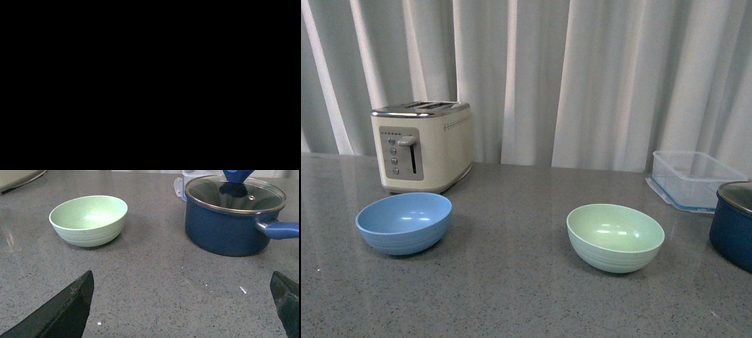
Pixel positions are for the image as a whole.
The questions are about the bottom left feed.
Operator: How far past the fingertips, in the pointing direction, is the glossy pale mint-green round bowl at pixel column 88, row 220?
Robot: Approx. 31.0 centimeters
